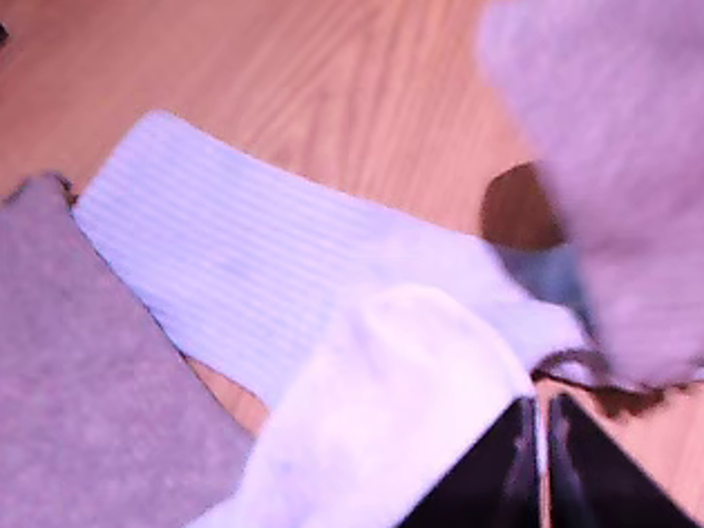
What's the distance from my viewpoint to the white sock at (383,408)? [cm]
approximately 26.2 cm

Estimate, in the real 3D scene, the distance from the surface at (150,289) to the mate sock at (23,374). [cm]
approximately 4.7 cm

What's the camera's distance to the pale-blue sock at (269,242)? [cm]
approximately 33.6 cm

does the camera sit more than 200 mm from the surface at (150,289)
yes

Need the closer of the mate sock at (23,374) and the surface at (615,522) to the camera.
the surface at (615,522)

